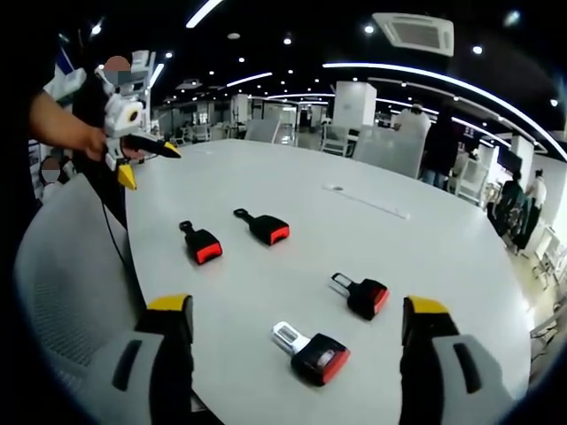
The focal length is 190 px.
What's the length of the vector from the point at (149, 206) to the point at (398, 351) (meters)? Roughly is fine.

0.65 meters

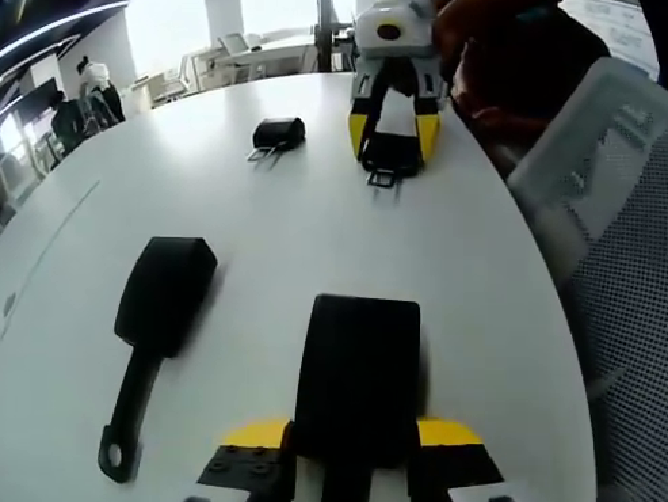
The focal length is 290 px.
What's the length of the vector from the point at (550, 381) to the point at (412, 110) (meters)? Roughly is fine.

0.39 meters

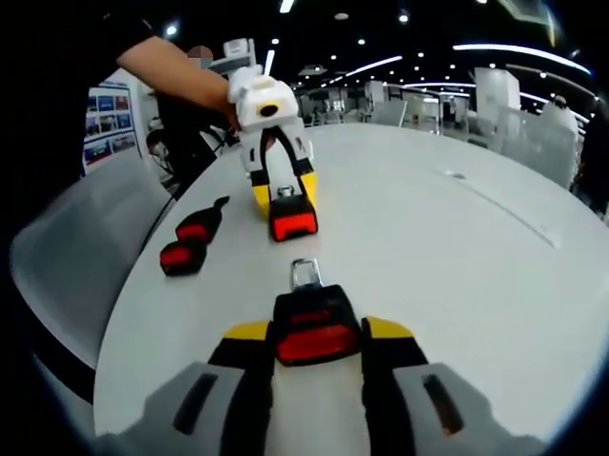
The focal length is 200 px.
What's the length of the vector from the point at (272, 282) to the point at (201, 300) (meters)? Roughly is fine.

0.07 meters

